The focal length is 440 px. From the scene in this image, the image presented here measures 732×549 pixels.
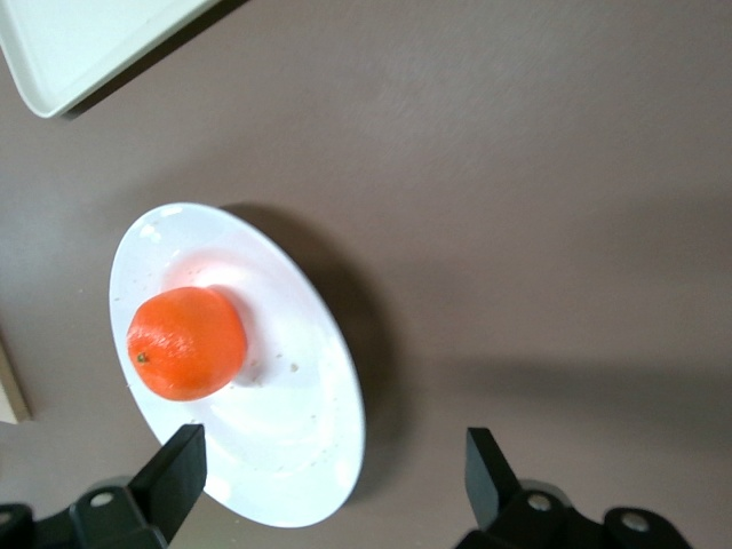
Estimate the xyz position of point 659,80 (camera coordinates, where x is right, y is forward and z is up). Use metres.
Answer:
(0.103, 0.155, 0.069)

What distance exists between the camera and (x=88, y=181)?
353mm

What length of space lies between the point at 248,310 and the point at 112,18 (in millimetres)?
209

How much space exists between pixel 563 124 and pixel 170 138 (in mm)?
239

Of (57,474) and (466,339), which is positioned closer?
(466,339)

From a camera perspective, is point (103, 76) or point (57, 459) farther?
point (57, 459)

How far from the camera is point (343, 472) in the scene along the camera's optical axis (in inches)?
9.84

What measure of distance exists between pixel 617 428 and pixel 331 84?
0.210 m

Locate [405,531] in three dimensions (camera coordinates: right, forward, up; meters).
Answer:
(0.023, 0.281, -0.163)

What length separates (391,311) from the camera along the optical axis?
239 millimetres

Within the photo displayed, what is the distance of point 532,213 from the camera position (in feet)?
0.619

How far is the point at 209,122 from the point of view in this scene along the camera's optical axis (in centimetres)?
26.9

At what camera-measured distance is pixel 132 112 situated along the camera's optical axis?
303 mm

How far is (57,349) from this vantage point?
0.474 meters

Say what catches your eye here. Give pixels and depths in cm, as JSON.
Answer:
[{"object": "plate", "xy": [297, 446], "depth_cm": 29.2}, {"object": "orange", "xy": [187, 343], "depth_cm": 25.9}]

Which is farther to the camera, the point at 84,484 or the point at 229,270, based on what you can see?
the point at 84,484

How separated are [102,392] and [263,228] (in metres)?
0.310

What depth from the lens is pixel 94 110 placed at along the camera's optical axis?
1.061 ft
